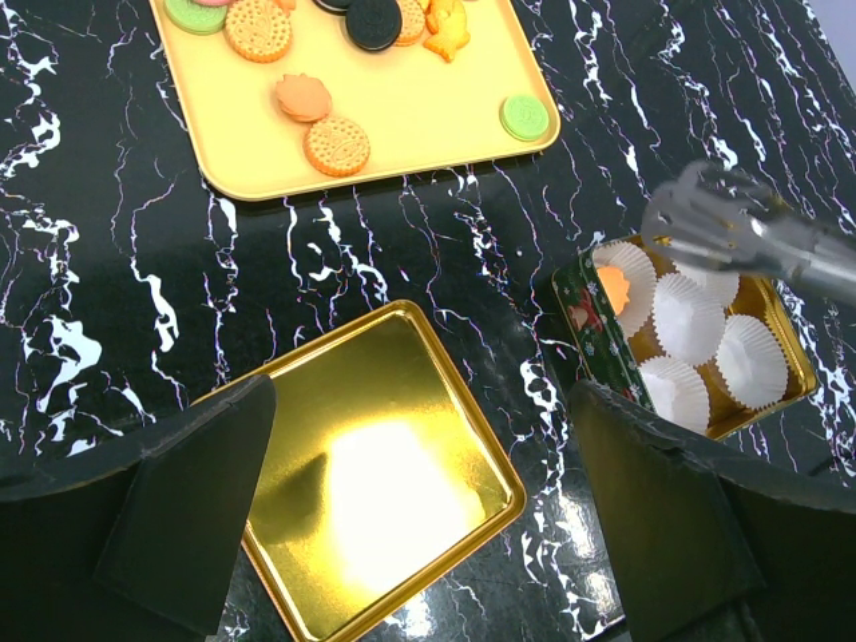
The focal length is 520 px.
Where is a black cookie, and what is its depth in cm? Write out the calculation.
Pixel: (372, 20)
Endpoints: (347, 26), (401, 26)
Apparent size = 401 - 347 = 54 px
Real size ≈ 4.5 cm
Depth = focal length · real size / apparent size = 520 · 4.5 / 54 = 43.3 cm
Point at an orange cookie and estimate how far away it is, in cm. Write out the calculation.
Pixel: (337, 147)
Endpoints: (304, 146), (369, 146)
Apparent size = 369 - 304 = 65 px
Real size ≈ 4.9 cm
Depth = focal length · real size / apparent size = 520 · 4.9 / 65 = 39.2 cm
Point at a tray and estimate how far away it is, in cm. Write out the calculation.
Pixel: (438, 117)
Endpoints: (181, 100), (551, 100)
Apparent size = 551 - 181 = 370 px
Real size ≈ 30.8 cm
Depth = focal length · real size / apparent size = 520 · 30.8 / 370 = 43.3 cm
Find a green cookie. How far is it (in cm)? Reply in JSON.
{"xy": [211, 23], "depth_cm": 39.0}
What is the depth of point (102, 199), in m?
0.344
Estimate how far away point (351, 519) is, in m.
0.338
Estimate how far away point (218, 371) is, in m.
0.339
